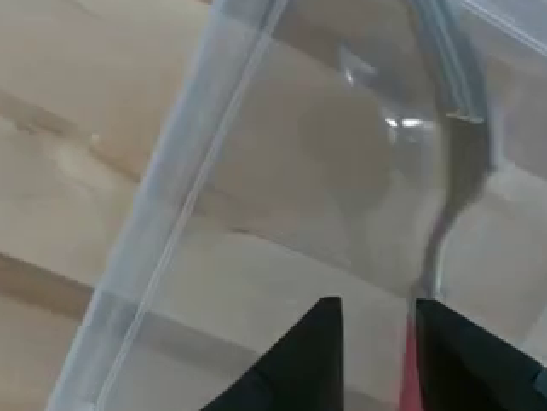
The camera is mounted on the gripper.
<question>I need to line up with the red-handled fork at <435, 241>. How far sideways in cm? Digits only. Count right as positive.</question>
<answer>2.1</answer>
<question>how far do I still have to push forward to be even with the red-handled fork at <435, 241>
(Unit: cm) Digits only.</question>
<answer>6.2</answer>
